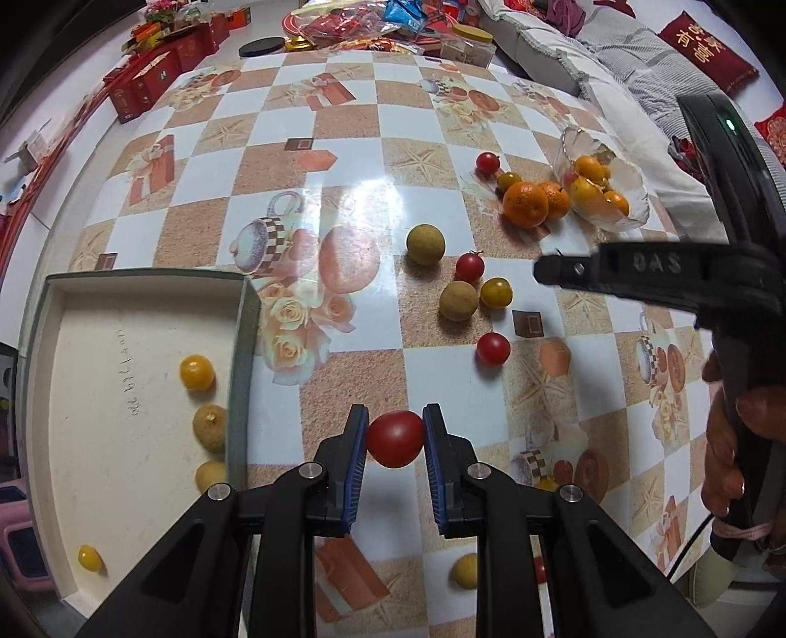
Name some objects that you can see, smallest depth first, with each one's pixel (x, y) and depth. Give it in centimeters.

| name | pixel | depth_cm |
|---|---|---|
| yellow cherry tomato | [197, 373] | 14.3 |
| yellow cherry tomato | [496, 292] | 18.9 |
| yellow cherry tomato | [505, 180] | 22.2 |

